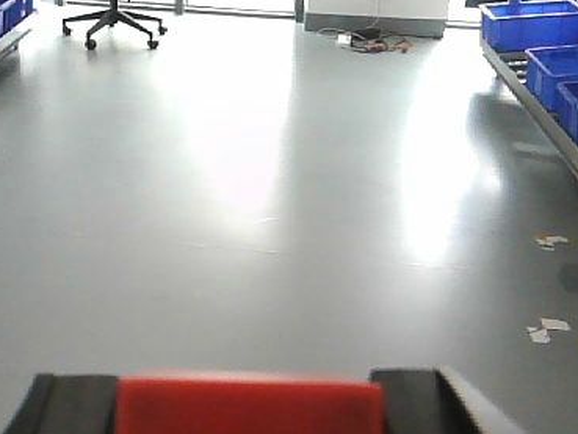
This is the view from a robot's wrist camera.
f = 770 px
Is the point at (x=293, y=347) set back farther from the camera than the point at (x=33, y=415)? True or false? True.
How far back from the lens is the point at (x=55, y=112) (feet)? 10.9 ft.
Farther one, the point at (x=88, y=348) or the point at (x=205, y=157)? The point at (x=205, y=157).
